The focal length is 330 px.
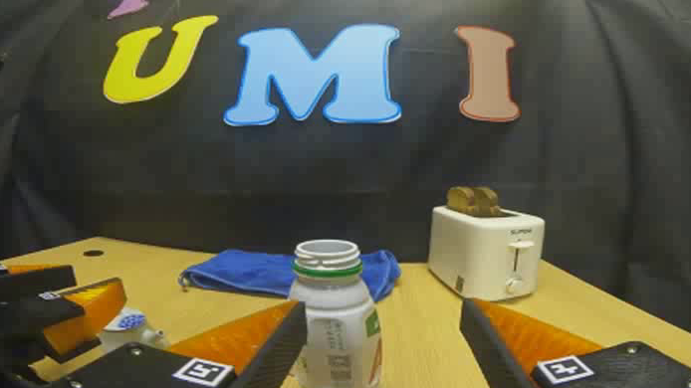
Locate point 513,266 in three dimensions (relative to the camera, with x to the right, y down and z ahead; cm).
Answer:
(23.2, 11.0, 40.0)

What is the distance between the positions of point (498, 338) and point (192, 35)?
34.42 inches

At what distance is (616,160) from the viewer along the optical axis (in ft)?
1.958

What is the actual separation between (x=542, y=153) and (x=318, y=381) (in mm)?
666

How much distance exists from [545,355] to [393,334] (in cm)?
29.4

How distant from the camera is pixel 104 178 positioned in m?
0.669

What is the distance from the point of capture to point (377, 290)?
1.536 feet

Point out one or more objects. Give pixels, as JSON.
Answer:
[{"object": "pot", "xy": [127, 325]}]

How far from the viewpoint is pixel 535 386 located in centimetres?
6.3

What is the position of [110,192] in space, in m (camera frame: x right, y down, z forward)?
(-0.599, -0.016, 0.676)

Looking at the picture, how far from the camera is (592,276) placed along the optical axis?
0.615 metres

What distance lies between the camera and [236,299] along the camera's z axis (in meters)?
0.434

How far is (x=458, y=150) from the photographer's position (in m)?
0.629

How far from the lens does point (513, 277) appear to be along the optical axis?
15.89 inches

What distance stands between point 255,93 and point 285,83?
0.067m
